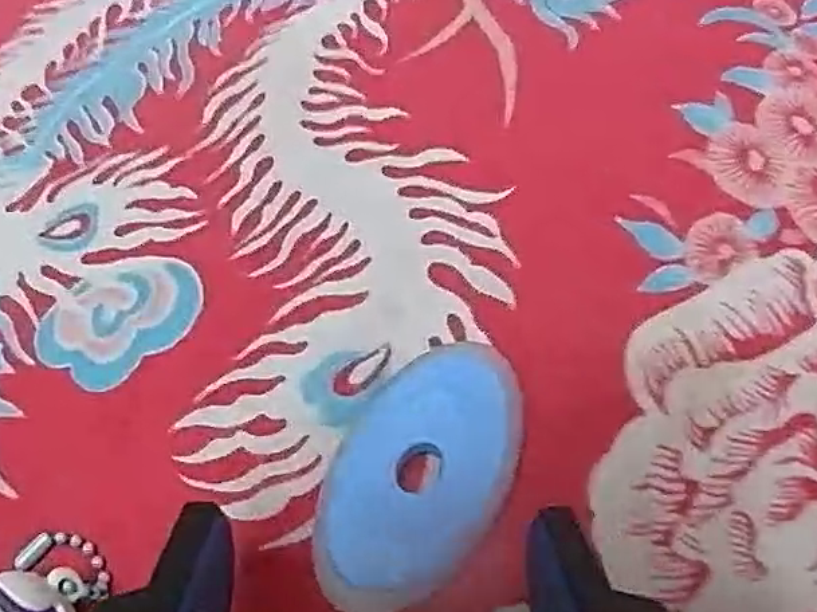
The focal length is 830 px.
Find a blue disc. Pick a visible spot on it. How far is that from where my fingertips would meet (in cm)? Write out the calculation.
Where the fingertips would meet: pixel (386, 543), depth: about 12.9 cm
Blue disc: pixel (421, 477), depth: about 14.2 cm
Ahead = object depth - fingertip depth = 14.2 - 12.9 = 1.3 cm
Right of the fingertips: about 0.6 cm
Down from the fingertips: about -0.8 cm
Distance = sqrt(ahead^2 + right^2 + down^2) = sqrt(1.3^2 + 0.6^2 + (-0.8)^2) = 1.6 cm
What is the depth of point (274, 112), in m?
0.199
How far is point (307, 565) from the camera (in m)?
0.137
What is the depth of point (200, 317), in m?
0.168
